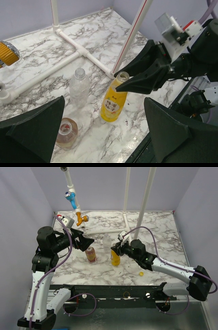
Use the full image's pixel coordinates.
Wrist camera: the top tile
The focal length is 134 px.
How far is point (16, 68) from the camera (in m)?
0.54
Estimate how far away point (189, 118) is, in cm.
8.5
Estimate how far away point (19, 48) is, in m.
0.59
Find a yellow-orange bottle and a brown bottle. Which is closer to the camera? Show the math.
Yellow-orange bottle: pixel (114, 102), depth: about 36.0 cm
Brown bottle: pixel (66, 134), depth: about 31.0 cm
Compare the depths: 31.0 < 36.0
Answer: brown bottle
